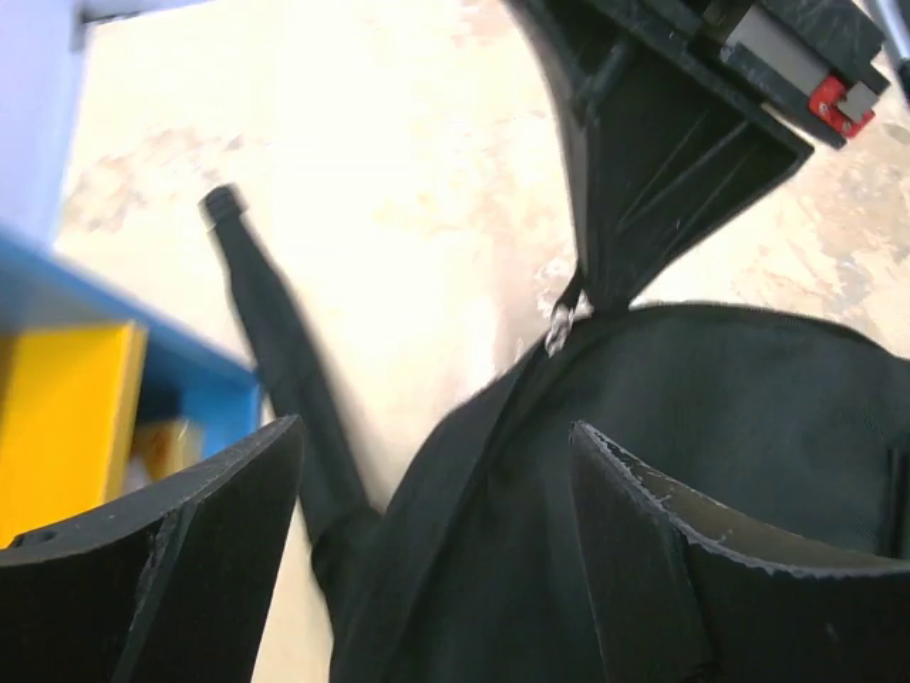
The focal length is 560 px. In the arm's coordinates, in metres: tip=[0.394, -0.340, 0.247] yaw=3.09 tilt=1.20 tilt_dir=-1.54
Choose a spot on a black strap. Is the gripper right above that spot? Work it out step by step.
Black strap: at (277, 349)
Where the gripper would land: (484, 477)
Offset right in the image ~ -0.175 m
Offset up in the image ~ 0.111 m
Image right, in the arm's axes = (cos(yaw), sin(yaw)) = (cos(3.09), sin(3.09)) = (-0.999, 0.052)
Image up, in the arm's axes = (-sin(yaw), cos(yaw)) = (-0.052, -0.999)
Move = offset right * image right + offset up * image up = -0.175 * (-0.999, 0.052) + 0.111 * (-0.052, -0.999) = (0.169, -0.120) m
Goal = tip + move = (0.394, -0.340) + (0.169, -0.120) = (0.563, -0.460) m
Length of the move = sqrt(0.169**2 + (-0.120)**2) = 0.207 m
Lined up (within 0.02 m)? 0.207 >= 0.02, so no
